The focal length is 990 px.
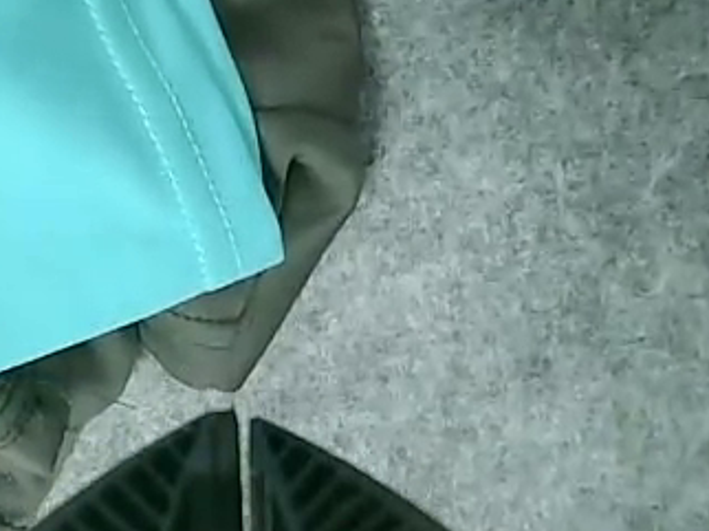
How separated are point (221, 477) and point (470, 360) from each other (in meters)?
0.130

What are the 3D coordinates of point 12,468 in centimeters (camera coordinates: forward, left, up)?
(23.4, 8.2, -4.9)

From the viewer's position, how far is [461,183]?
0.230 metres

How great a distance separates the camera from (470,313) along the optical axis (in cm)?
23.6

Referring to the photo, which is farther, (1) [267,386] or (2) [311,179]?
(1) [267,386]

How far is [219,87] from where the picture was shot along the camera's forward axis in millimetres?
190

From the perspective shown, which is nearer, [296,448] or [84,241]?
[296,448]

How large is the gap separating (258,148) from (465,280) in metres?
0.066

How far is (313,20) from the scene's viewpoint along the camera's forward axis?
209 mm

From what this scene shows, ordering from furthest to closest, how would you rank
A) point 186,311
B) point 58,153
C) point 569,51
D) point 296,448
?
point 569,51 > point 186,311 > point 58,153 > point 296,448

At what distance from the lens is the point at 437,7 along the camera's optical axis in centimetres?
22.1

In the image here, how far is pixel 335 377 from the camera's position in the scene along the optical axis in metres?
0.239

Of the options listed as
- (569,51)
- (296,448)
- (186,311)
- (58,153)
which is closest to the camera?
(296,448)

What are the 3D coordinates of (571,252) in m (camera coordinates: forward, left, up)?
(0.233, -0.050, 0.003)

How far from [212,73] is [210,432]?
90mm

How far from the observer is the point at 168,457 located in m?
0.115

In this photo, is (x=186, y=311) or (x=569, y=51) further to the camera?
(x=569, y=51)

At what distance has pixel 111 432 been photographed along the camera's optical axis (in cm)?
24.1

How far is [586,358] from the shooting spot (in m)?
0.239

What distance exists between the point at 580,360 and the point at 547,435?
2.0cm

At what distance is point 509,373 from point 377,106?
0.232 ft

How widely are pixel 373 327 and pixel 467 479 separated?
0.045m

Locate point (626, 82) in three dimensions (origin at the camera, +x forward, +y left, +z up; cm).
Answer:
(22.6, -6.0, 4.1)
